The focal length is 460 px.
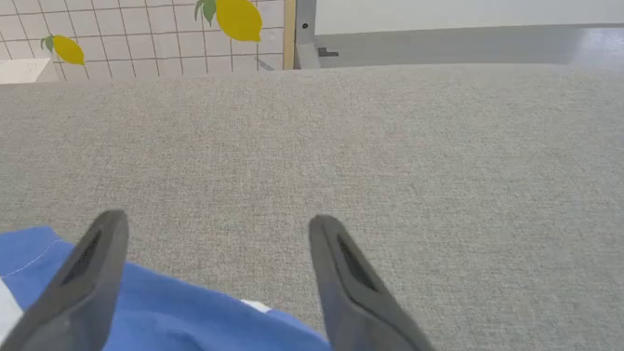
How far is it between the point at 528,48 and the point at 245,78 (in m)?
0.925

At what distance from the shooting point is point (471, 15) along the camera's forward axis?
1056 millimetres

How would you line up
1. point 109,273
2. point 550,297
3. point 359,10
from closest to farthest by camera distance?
1. point 109,273
2. point 550,297
3. point 359,10

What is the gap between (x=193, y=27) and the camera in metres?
0.800

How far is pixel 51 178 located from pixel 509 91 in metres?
0.311

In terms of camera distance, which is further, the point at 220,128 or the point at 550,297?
the point at 220,128

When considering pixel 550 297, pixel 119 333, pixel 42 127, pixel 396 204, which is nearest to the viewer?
pixel 119 333

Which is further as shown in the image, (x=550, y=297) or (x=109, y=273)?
(x=550, y=297)

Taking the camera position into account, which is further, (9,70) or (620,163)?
(9,70)

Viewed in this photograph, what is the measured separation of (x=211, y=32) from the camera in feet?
2.655

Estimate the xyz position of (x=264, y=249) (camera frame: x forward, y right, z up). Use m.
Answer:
(0.222, -0.023, -0.035)

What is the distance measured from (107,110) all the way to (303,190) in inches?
6.27

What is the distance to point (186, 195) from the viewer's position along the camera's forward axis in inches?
9.58

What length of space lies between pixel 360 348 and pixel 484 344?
14.1 cm

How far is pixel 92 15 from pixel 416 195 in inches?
28.64

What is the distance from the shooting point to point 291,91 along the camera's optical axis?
0.338 meters

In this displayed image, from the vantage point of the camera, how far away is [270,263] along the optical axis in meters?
0.216

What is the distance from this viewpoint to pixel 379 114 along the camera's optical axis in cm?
32.1

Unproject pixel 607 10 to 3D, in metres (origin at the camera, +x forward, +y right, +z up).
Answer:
(1.087, 0.594, 0.337)

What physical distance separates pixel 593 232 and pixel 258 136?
0.179 metres

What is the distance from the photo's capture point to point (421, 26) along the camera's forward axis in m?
1.062

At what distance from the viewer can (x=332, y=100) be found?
1.085 feet

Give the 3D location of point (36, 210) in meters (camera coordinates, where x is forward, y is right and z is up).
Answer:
(0.225, -0.149, -0.019)
